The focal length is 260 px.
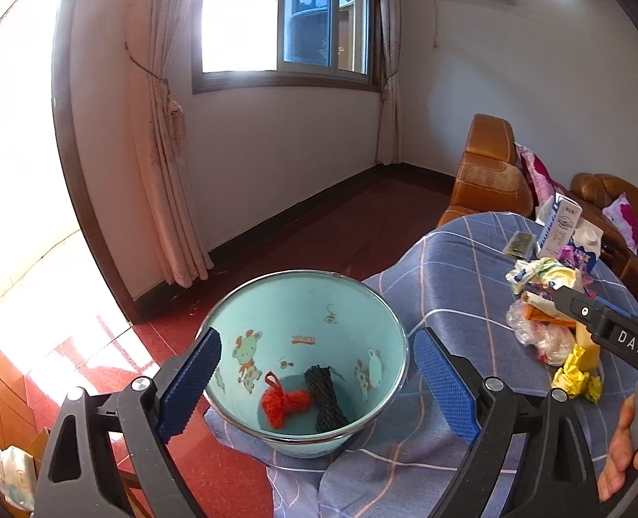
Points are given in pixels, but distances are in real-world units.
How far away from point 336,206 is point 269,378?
1.701 meters

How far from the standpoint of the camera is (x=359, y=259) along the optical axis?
1445mm

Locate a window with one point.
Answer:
(286, 29)

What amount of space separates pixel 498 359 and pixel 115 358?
4.018ft

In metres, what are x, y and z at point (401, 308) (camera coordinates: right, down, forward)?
(0.117, 0.069, 0.355)

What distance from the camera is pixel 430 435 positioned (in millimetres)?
195

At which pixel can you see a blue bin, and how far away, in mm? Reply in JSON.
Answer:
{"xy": [304, 363], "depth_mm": 427}

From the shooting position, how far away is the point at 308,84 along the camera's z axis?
4.391 feet

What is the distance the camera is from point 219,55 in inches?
34.08

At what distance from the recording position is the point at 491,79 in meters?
1.651

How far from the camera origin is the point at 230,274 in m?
1.274

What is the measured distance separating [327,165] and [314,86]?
0.598 m

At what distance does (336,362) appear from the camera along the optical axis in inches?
16.18

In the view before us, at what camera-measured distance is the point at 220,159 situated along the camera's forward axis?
108.4cm

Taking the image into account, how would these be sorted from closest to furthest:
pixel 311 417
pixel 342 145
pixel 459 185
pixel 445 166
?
pixel 311 417 < pixel 459 185 < pixel 342 145 < pixel 445 166

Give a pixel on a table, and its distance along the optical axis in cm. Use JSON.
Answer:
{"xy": [457, 278], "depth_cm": 32.2}

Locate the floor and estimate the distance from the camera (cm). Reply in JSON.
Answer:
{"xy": [337, 222], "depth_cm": 178.2}

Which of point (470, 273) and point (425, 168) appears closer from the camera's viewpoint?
point (470, 273)

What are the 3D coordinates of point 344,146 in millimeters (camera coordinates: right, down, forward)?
(202, -880, 1931)

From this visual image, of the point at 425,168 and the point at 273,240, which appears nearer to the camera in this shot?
the point at 273,240

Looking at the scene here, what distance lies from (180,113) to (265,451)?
963 mm
